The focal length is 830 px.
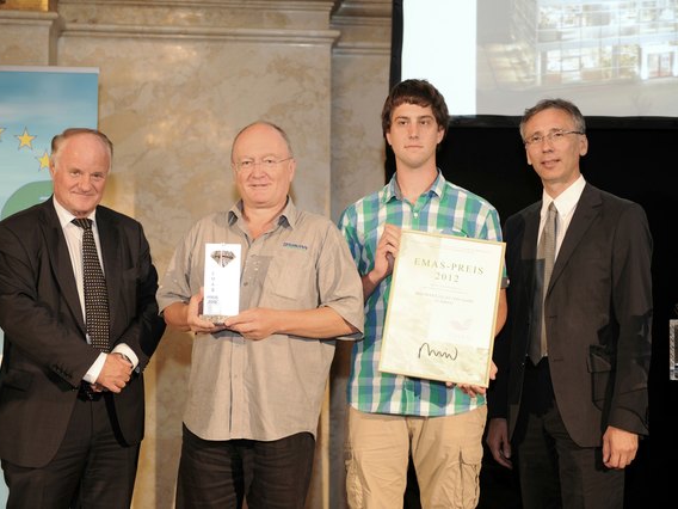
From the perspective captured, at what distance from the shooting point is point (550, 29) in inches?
154

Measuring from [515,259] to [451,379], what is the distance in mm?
654

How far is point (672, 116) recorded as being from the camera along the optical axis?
3.90 metres

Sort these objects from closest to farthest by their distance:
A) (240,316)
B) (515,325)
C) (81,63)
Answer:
1. (240,316)
2. (515,325)
3. (81,63)

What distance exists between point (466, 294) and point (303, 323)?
21.0 inches

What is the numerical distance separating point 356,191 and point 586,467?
1.91 m

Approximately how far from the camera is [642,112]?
12.8ft

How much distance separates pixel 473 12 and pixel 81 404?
255 cm

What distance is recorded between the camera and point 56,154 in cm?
280

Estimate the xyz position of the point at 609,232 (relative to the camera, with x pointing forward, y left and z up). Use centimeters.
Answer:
(281, -91, 7)

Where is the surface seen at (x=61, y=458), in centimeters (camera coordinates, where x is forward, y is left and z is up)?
(260, 88, -64)

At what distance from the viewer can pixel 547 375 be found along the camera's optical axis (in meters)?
2.80

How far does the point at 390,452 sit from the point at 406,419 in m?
0.12

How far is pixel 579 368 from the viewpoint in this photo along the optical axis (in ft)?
8.97

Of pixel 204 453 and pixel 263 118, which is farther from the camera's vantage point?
pixel 263 118

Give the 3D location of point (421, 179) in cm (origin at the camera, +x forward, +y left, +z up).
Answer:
(285, -29, 26)

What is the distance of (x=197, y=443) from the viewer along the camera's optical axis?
2534 mm

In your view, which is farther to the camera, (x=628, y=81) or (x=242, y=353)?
(x=628, y=81)

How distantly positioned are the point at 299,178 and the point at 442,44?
0.94m

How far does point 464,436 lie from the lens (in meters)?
2.65

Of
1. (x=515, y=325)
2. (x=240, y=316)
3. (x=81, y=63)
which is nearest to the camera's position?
(x=240, y=316)

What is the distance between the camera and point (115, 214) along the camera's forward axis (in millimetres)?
2953
